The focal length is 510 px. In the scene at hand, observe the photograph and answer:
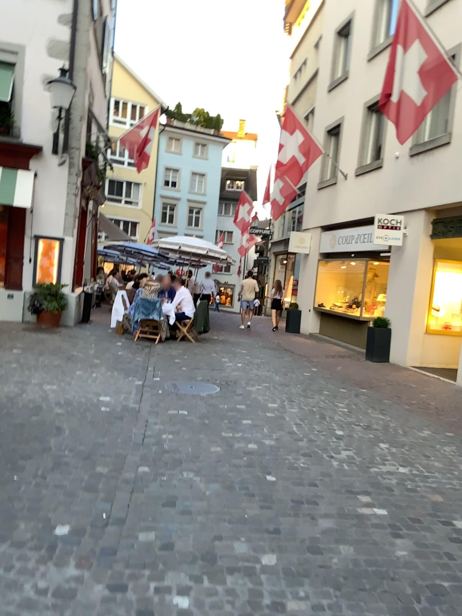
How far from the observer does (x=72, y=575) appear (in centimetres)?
233

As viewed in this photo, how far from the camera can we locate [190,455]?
13.4 ft

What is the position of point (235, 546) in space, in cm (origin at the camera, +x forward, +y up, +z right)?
(272, -131, 3)

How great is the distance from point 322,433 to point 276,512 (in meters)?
1.86

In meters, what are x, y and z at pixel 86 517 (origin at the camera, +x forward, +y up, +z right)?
(2.90, -1.23, -0.82)

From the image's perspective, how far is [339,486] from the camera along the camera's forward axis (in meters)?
3.65

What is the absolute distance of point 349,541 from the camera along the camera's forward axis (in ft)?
9.38

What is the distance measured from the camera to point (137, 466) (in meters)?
3.73

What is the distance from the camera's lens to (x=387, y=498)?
11.5ft

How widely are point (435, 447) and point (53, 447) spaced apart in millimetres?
3395

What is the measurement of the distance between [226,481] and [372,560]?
1209mm

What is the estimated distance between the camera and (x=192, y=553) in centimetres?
262

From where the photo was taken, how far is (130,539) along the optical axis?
2.72 metres

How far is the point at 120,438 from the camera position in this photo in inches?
169

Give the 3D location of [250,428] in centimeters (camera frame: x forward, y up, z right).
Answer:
(489, -122, 19)
